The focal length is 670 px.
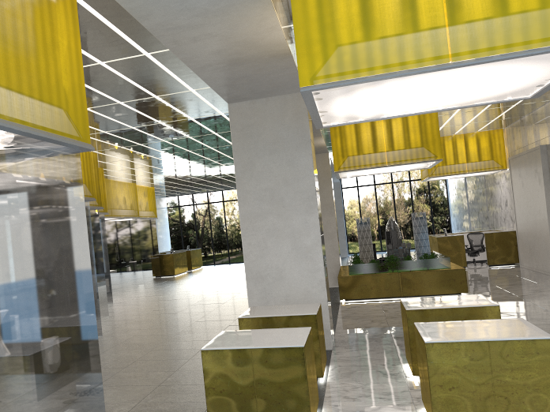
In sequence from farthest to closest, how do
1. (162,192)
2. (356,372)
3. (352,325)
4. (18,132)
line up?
(162,192), (352,325), (356,372), (18,132)

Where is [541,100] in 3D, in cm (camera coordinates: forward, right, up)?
(2511, 834, 339)

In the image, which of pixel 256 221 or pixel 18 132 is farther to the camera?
pixel 256 221

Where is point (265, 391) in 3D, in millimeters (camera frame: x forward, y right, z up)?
(8585, -134, -2310)

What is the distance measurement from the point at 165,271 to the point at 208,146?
19.5m

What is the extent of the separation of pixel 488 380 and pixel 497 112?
1983cm

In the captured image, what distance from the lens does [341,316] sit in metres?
19.4

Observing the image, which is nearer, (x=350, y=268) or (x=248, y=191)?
(x=248, y=191)

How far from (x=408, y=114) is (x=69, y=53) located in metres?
5.40

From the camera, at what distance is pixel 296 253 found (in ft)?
48.1

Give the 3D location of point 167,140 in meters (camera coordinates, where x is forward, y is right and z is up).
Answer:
(22.78, -3.58, 2.25)

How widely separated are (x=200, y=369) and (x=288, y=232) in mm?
3502

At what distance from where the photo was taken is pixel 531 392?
829cm

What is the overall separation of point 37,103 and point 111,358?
900cm

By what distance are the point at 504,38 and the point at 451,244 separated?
25482 millimetres

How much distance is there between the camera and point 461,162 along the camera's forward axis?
108 ft

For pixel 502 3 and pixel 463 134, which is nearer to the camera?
pixel 502 3

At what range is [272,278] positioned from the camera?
14.7 meters

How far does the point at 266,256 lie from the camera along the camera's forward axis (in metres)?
14.7

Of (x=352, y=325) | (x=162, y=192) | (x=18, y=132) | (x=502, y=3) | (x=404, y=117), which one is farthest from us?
(x=162, y=192)

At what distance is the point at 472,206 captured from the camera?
43176 millimetres

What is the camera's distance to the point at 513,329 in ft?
29.3

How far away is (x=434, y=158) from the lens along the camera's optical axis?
72.8 feet
